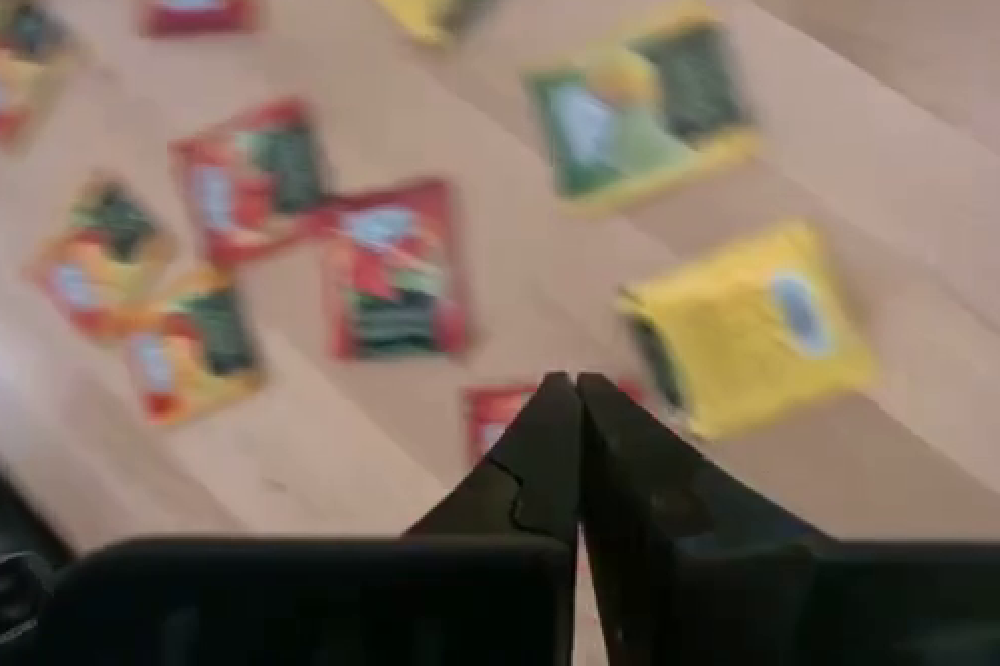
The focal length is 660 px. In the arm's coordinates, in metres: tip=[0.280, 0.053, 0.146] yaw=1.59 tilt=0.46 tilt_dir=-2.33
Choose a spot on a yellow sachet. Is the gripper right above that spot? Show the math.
Yellow sachet: at (751, 335)
Where the gripper would land: (678, 333)
Gap right in the picture ≈ 0.027 m
Gap up in the picture ≈ -0.001 m
Picture right, in the arm's axes = (cos(yaw), sin(yaw)) = (cos(1.59), sin(1.59)) = (-0.019, 1.000)
Picture up, in the arm's axes = (-sin(yaw), cos(yaw)) = (-1.000, -0.019)
Move = gap right * picture right + gap up * picture up = 0.027 * (-0.019, 1.000) + (-0.001) * (-1.000, -0.019) = (0.000, 0.027) m
New position = tip + move = (0.280, 0.053) + (0.000, 0.027) = (0.280, 0.080) m
Length of the move = sqrt(0.000^2 + 0.027^2) = 0.027 m
Lined up (within 0.02 m)? 0.027 >= 0.02, so no
